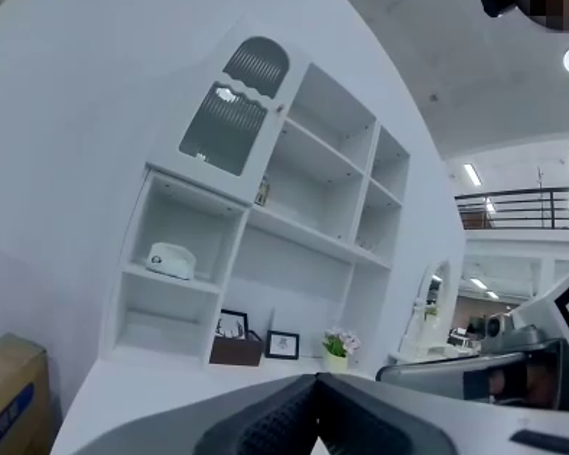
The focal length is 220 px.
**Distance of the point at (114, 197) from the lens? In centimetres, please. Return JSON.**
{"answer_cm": 52.3}

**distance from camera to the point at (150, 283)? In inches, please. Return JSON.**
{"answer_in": 26.9}

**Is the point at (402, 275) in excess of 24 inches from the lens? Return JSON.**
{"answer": true}

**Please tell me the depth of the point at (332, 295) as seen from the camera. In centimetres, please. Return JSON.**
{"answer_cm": 103.7}

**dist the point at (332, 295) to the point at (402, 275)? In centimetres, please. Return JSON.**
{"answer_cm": 60.7}

